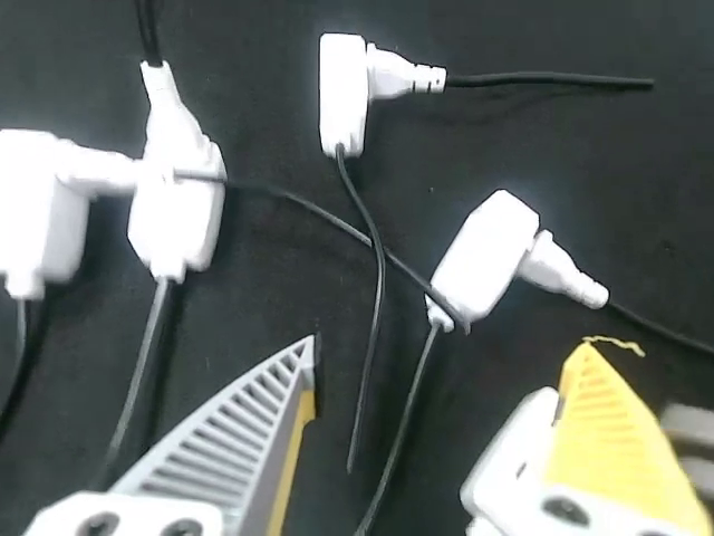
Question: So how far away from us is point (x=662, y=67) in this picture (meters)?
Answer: Around 0.307 m.

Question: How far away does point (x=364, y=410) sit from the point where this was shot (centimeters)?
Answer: I'd say 19.6 cm.

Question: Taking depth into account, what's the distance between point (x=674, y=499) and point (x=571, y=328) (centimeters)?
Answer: About 15.1 cm apart.

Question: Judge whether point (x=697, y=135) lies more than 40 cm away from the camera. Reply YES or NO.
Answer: NO

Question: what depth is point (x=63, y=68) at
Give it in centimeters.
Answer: Around 25.3 cm.

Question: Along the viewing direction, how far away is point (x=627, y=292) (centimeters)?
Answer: About 23.3 cm from the camera.

